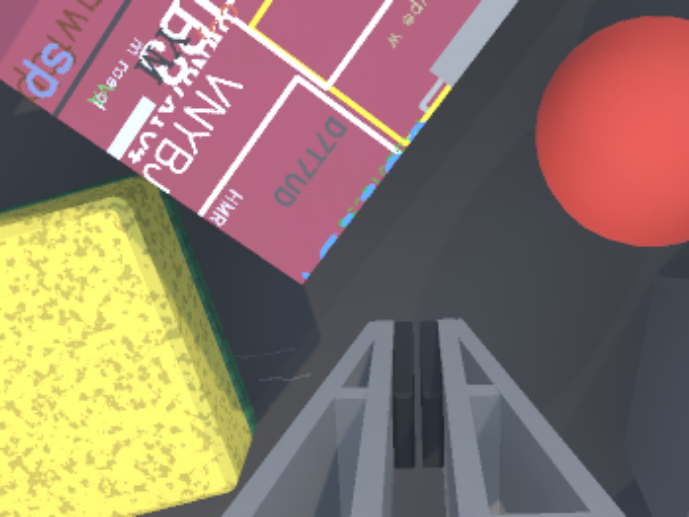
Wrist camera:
Of the sponge @ (8, 383) and the point at (555, 113), the more distant from the viewpoint is the sponge @ (8, 383).
Between the point at (64, 231) and the point at (510, 411), the lens is nearest to the point at (510, 411).
When the point at (682, 492) and the ball @ (654, 131) are compared by camera distance, the farther is the point at (682, 492).
From the camera, the point at (368, 304) is more distant than the point at (172, 68) by 4.7 centimeters.
